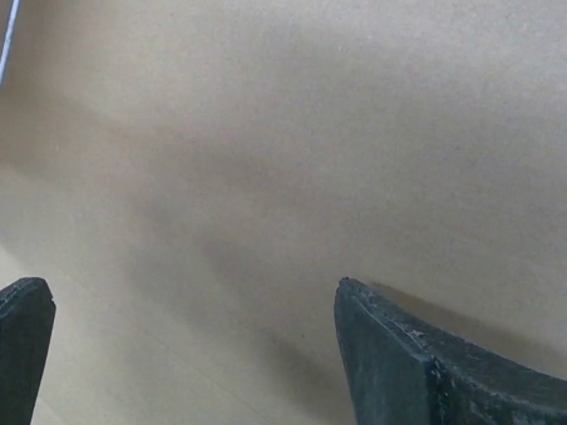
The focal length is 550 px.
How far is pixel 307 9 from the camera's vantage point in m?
0.17

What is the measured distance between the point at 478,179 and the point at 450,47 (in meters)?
0.04

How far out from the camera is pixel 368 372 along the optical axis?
121 mm

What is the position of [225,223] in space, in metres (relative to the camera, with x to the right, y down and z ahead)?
(-0.020, 0.004, 0.184)

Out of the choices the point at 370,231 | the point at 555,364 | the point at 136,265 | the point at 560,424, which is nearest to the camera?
the point at 560,424

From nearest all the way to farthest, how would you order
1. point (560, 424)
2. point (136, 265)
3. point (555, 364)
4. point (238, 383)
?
point (560, 424), point (555, 364), point (238, 383), point (136, 265)

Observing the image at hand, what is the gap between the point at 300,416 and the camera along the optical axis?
0.17 meters

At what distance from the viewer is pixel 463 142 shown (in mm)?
149

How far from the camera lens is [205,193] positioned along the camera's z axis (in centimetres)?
18.8

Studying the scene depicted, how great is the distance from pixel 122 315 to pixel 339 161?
4.15 inches

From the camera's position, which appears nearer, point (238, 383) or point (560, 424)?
point (560, 424)

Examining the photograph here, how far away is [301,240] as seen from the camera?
0.559ft

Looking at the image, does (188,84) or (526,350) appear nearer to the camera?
(526,350)

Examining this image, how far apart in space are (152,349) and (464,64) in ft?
0.46

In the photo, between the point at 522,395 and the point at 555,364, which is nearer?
the point at 522,395

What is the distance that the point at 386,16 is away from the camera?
6.25 inches

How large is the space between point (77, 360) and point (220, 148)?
0.11 meters

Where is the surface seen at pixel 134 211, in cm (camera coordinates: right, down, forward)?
(-5.7, 0.0, 20.4)

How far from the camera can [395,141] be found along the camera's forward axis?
157 millimetres

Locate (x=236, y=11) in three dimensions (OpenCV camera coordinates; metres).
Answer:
(-0.016, -0.067, 0.183)

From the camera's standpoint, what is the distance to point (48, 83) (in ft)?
0.75

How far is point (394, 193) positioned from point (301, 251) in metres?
0.03

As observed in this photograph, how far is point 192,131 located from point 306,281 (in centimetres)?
6.7
